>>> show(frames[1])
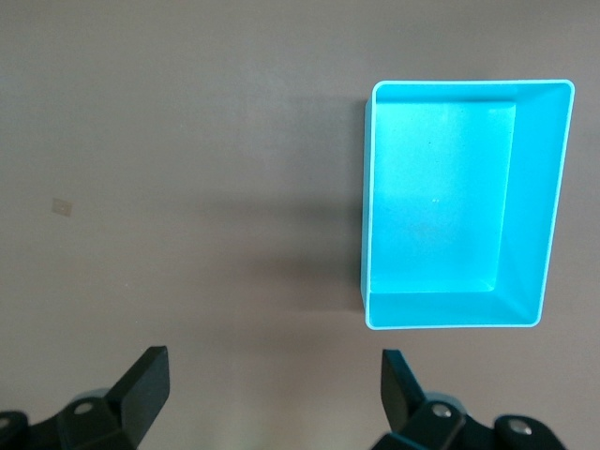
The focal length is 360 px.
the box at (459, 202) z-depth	552 millimetres.
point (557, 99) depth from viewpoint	447 millimetres.
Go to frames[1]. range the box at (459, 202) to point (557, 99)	179 millimetres.
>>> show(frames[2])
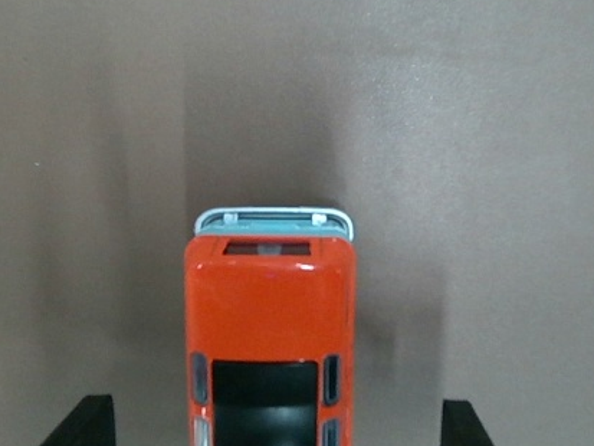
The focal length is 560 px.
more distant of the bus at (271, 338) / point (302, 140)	Point (302, 140).
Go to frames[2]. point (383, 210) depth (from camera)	188 millimetres.
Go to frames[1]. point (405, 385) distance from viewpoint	118 millimetres.
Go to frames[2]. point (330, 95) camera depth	181 millimetres.
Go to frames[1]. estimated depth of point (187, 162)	539 millimetres.
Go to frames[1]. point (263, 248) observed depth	568 millimetres.
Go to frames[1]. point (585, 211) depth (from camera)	557 millimetres.
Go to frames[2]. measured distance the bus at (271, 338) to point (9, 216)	106 millimetres.
